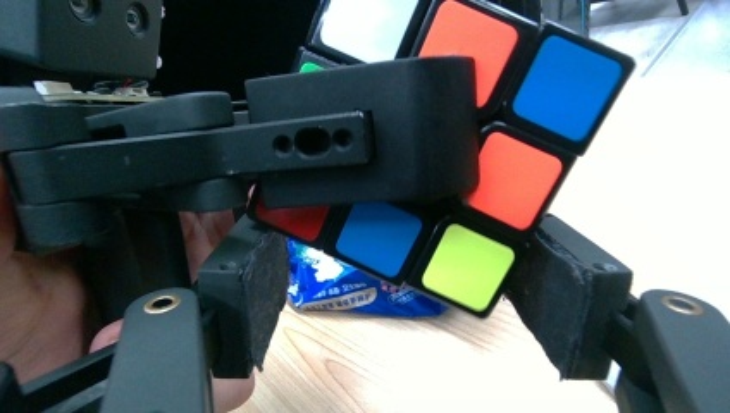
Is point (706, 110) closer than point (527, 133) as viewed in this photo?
No

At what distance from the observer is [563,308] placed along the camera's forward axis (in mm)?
88

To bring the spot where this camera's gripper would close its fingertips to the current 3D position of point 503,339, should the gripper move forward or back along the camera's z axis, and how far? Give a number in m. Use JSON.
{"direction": "forward", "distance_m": 0.101}

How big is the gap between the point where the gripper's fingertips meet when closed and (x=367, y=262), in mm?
37

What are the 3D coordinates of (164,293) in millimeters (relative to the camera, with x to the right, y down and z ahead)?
(-43, 19, 81)

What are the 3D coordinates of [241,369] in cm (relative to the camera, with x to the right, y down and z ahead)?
(-2.8, 3.7, 8.6)

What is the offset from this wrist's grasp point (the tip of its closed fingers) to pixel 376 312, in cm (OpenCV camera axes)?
(0.0, 6.6, 14.2)

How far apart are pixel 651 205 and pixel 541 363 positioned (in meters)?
0.154

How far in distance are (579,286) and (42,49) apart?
0.403 feet

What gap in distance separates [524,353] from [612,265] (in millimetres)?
141

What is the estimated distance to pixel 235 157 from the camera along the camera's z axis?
0.052m

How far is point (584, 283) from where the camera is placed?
0.081 m

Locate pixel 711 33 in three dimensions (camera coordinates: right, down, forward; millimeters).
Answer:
(1869, -928, 2005)

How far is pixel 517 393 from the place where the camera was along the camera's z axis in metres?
0.187

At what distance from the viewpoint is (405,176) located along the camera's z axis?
0.052 meters

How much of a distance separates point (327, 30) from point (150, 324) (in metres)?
0.063

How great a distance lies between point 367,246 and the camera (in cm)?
7.3

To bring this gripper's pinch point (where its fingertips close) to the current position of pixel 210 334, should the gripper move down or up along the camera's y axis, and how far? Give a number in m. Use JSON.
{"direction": "down", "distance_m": 0.021}

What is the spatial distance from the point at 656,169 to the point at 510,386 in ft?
0.731

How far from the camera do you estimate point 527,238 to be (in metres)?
0.067

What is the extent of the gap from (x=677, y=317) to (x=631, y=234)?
212 millimetres

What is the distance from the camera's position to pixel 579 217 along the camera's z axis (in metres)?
0.275

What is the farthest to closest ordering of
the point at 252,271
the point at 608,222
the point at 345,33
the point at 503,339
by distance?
the point at 608,222, the point at 503,339, the point at 252,271, the point at 345,33

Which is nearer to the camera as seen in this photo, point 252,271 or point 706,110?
point 252,271

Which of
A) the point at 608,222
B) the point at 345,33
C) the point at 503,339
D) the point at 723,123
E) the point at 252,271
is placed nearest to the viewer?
the point at 345,33

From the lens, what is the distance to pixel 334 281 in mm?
267

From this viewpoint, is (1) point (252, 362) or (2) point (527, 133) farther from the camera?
(1) point (252, 362)
